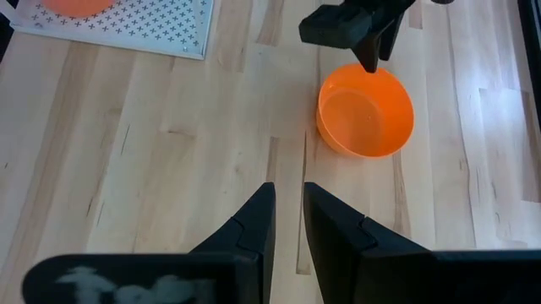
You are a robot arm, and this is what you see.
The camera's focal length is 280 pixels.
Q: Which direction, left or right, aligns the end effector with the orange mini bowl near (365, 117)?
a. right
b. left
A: a. right
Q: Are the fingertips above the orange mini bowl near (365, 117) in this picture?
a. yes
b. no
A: b. no
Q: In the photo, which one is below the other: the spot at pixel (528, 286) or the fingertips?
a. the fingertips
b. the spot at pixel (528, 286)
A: b. the spot at pixel (528, 286)
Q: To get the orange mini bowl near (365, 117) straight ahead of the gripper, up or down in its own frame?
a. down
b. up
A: a. down
